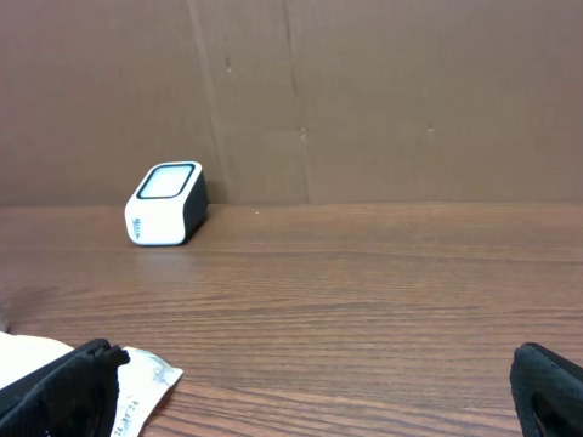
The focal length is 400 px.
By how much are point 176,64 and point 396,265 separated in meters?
0.454

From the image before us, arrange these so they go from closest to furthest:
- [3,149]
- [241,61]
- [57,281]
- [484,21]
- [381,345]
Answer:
[381,345], [484,21], [57,281], [241,61], [3,149]

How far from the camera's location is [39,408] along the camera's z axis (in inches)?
2.87

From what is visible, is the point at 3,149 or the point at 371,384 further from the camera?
the point at 3,149

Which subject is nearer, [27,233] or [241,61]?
[241,61]

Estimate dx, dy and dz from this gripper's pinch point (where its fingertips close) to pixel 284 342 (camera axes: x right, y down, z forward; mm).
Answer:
(-13, 81, 272)

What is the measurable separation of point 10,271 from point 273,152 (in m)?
0.409

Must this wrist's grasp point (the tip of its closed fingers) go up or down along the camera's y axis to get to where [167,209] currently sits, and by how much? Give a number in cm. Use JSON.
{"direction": "up", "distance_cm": 4.7}

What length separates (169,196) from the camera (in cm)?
57.7

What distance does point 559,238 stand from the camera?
46.0 centimetres

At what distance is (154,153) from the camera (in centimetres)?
71.2

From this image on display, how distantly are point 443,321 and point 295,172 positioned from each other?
1.194 ft

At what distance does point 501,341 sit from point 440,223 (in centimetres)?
23.2

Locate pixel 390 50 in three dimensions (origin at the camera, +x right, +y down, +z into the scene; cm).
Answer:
(13.7, -23.1, 53.0)

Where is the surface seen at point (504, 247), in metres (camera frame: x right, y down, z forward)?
(0.261, 0.035, 0.460)

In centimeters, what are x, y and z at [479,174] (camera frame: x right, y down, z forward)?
(28.2, -6.7, 56.9)

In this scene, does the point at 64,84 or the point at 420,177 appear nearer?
the point at 420,177

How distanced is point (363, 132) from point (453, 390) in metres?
0.398

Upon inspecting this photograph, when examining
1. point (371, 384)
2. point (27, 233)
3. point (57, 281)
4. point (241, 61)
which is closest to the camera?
point (371, 384)

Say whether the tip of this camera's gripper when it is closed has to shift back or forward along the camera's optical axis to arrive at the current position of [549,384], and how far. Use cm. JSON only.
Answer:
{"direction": "back", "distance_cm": 1.9}

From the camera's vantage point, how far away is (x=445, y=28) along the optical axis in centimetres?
49.8

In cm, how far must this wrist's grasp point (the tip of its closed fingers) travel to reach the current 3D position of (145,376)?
28.5

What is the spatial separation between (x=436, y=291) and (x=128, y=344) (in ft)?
1.031

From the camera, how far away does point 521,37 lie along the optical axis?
47.7 centimetres

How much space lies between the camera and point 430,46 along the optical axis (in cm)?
51.3

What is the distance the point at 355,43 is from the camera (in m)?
0.539

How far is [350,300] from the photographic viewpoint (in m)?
0.410
